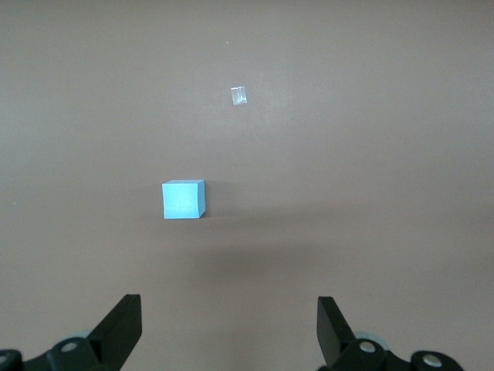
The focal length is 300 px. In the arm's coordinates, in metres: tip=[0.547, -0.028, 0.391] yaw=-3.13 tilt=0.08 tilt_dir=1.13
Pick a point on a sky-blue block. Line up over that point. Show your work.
Sky-blue block: at (184, 196)
Going straight down, the gripper lands at: (251, 188)
Error right in the image ~ -0.110 m
Error up in the image ~ -0.003 m
Image right, in the arm's axes = (cos(yaw), sin(yaw)) = (cos(-3.13), sin(-3.13)) = (-1.000, -0.012)
Image up, in the arm's axes = (-sin(yaw), cos(yaw)) = (0.012, -1.000)
Move = error right * image right + error up * image up = -0.110 * (-1.000, -0.012) + (-0.003) * (0.012, -1.000) = (0.110, 0.004) m
Goal = tip + move = (0.547, -0.028) + (0.110, 0.004) = (0.657, -0.024) m
Length of the move = sqrt(0.110**2 + 0.004**2) = 0.110 m
Lined up to begin with (within 0.02 m)? 0.110 >= 0.02, so no
